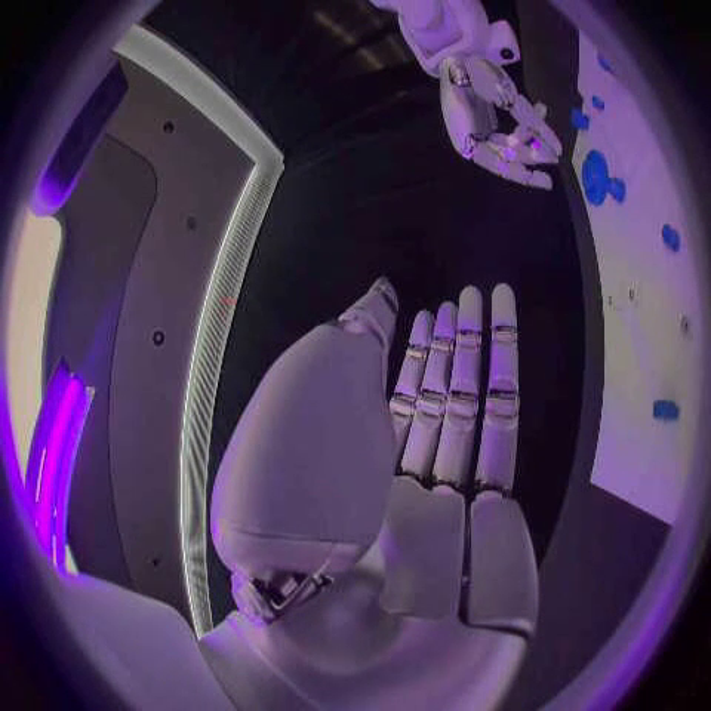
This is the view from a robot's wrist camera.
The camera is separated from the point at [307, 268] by 0.800 meters.
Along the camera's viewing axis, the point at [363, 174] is 0.789 meters out.
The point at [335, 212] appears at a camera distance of 0.809 meters.
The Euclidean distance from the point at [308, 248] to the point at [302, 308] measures 0.256 meters.
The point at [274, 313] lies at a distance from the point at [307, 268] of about 0.221 meters.
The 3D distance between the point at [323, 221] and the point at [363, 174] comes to 0.263 meters.
